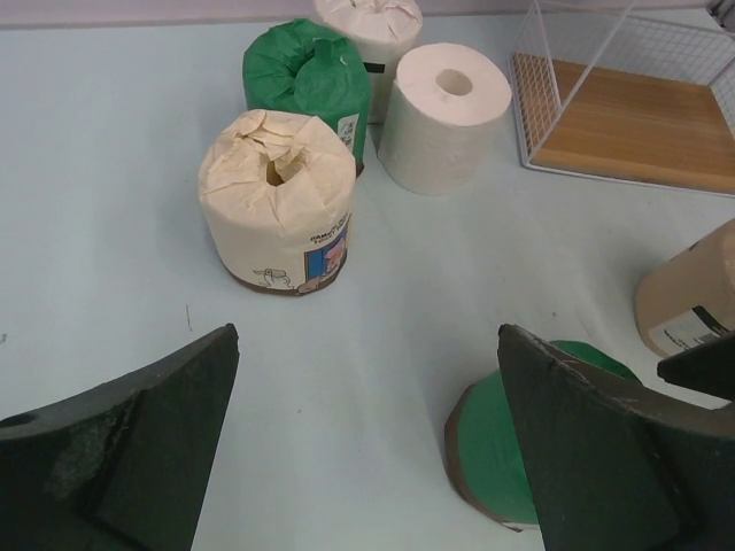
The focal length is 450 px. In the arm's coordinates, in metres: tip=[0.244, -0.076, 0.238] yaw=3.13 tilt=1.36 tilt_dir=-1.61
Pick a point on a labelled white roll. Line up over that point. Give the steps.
Labelled white roll: at (384, 28)
Where the gripper would land: (331, 435)
Error right in the picture ≈ 0.030 m
Error up in the picture ≈ 0.348 m
Picture right, in the arm's axes = (cos(yaw), sin(yaw)) = (cos(3.13), sin(3.13)) = (-1.000, 0.012)
Picture up, in the arm's axes = (-sin(yaw), cos(yaw)) = (-0.012, -1.000)
Move = error right · picture right + error up · picture up = 0.030 · (-1.000, 0.012) + 0.348 · (-0.012, -1.000) = (-0.034, -0.348) m
New position = tip + move = (0.244, -0.076) + (-0.034, -0.348) = (0.210, -0.424) m
Distance to move = √((-0.034)² + (-0.348)²) = 0.350 m
Lined up to begin with (within 0.02 m)? 0.350 ≥ 0.02, so no
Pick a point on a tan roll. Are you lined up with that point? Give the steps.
Tan roll: at (685, 299)
Where the gripper would land: (331, 435)
Error right in the picture ≈ 0.299 m
Error up in the picture ≈ 0.109 m
Picture right, in the arm's axes = (cos(yaw), sin(yaw)) = (cos(3.13), sin(3.13)) = (-1.000, 0.012)
Picture up, in the arm's axes = (-sin(yaw), cos(yaw)) = (-0.012, -1.000)
Move = error right · picture right + error up · picture up = 0.299 · (-1.000, 0.012) + 0.109 · (-0.012, -1.000) = (-0.300, -0.105) m
New position = tip + move = (0.244, -0.076) + (-0.300, -0.105) = (-0.056, -0.181) m
Distance to move = √((-0.300)² + (-0.105)²) = 0.318 m
Lined up (within 0.02 m)? 0.318 ≥ 0.02, so no
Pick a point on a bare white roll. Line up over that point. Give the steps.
Bare white roll: at (450, 96)
Where the gripper would land: (331, 435)
Error right in the picture ≈ 0.091 m
Error up in the picture ≈ 0.277 m
Picture right, in the arm's axes = (cos(yaw), sin(yaw)) = (cos(3.13), sin(3.13)) = (-1.000, 0.012)
Picture up, in the arm's axes = (-sin(yaw), cos(yaw)) = (-0.012, -1.000)
Move = error right · picture right + error up · picture up = 0.091 · (-1.000, 0.012) + 0.277 · (-0.012, -1.000) = (-0.094, -0.276) m
New position = tip + move = (0.244, -0.076) + (-0.094, -0.276) = (0.150, -0.352) m
Distance to move = √((-0.094)² + (-0.276)²) = 0.292 m
Lined up to begin with (within 0.02 m)? 0.292 ≥ 0.02, so no
